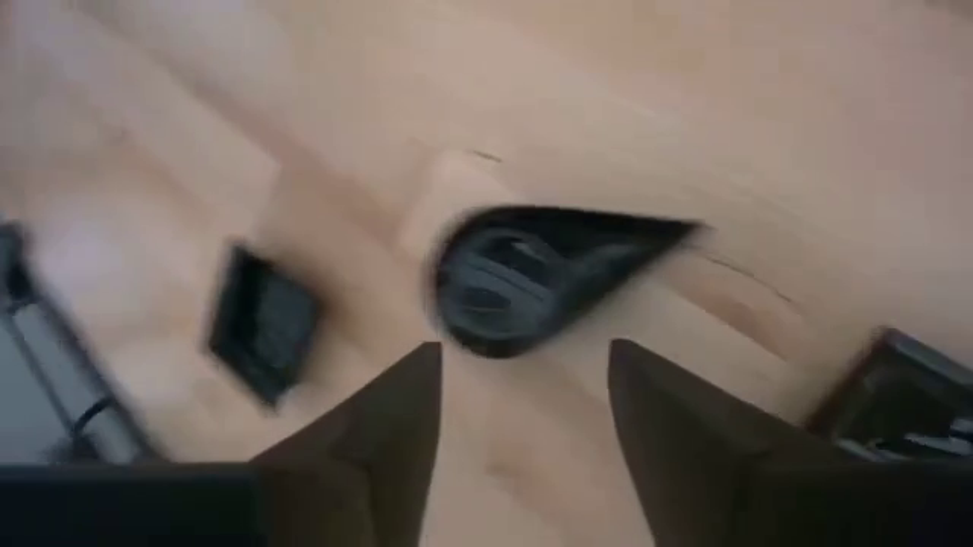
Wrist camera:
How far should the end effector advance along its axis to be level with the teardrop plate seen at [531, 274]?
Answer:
around 3.3 cm
